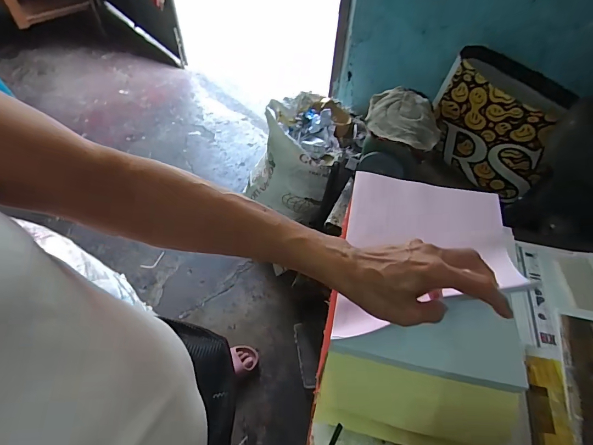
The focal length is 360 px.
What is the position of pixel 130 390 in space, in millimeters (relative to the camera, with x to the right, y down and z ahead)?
(-126, 127, 274)

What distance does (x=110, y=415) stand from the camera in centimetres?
24.7

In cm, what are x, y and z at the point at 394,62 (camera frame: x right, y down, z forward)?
(34.7, -56.5, 127.9)

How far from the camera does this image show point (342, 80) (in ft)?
4.96

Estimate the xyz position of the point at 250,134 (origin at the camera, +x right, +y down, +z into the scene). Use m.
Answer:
(-0.293, -0.564, 2.309)

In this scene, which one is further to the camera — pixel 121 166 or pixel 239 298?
pixel 239 298

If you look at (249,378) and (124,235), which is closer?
(124,235)

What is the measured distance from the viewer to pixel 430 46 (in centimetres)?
115.9

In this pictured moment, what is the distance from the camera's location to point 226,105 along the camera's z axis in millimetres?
2564

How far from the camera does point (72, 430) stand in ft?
0.69

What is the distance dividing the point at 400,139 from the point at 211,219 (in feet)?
2.03

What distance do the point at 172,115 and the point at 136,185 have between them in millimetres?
2302

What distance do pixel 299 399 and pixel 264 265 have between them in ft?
1.85

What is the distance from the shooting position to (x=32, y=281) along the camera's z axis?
8.39 inches

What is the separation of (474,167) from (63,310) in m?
1.05

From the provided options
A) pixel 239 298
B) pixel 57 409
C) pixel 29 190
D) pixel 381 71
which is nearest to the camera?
pixel 57 409

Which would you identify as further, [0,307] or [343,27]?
[343,27]

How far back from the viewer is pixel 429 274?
320mm

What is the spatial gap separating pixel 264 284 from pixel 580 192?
3.843 ft

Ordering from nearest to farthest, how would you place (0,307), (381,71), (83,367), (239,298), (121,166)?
(0,307), (83,367), (121,166), (381,71), (239,298)

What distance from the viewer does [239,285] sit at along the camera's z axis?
5.292 feet

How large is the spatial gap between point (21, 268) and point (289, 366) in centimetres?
131.3

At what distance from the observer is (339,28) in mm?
1412
